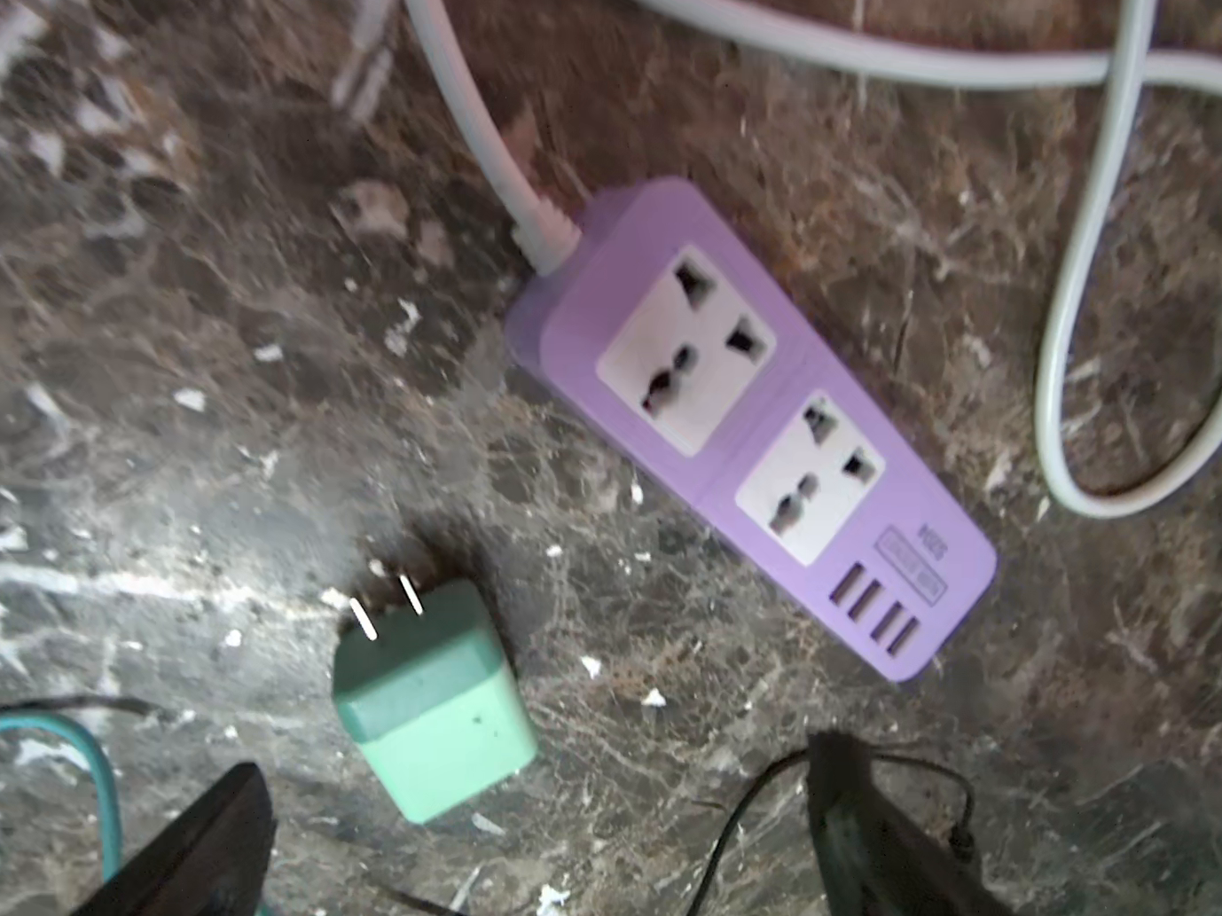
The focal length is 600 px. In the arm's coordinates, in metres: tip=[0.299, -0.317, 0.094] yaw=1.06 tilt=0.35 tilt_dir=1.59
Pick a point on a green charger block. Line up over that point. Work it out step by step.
Green charger block: pixel (423, 686)
Where the gripper would land: (456, 574)
Error right in the picture ≈ -0.013 m
Error up in the picture ≈ -0.016 m
Picture right, in the arm's axes = (cos(yaw), sin(yaw)) = (cos(1.06), sin(1.06)) = (0.489, 0.872)
Picture up, in the arm's axes = (-sin(yaw), cos(yaw)) = (-0.872, 0.489)
Move = error right × picture right + error up × picture up = -0.013 × (0.489, 0.872) + (-0.016) × (-0.872, 0.489) = (0.008, -0.019) m
New position = tip + move = (0.299, -0.317) + (0.008, -0.019) = (0.307, -0.336) m
Length of the move = √(0.008² + (-0.019)²) = 0.021 m
Lined up already (within 0.02 m)? 0.021 ≥ 0.02, so no
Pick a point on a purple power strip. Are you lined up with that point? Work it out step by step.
Purple power strip: pixel (902, 572)
Where the gripper would land: (456, 574)
Error right in the picture ≈ 0.124 m
Error up in the picture ≈ -0.004 m
Picture right, in the arm's axes = (cos(yaw), sin(yaw)) = (cos(1.06), sin(1.06)) = (0.489, 0.872)
Picture up, in the arm's axes = (-sin(yaw), cos(yaw)) = (-0.872, 0.489)
Move = error right × picture right + error up × picture up = 0.124 × (0.489, 0.872) + (-0.004) × (-0.872, 0.489) = (0.064, 0.106) m
New position = tip + move = (0.299, -0.317) + (0.064, 0.106) = (0.363, -0.211) m
Length of the move = √(0.064² + 0.106²) = 0.124 m
Lined up (within 0.02 m)? 0.124 ≥ 0.02, so no
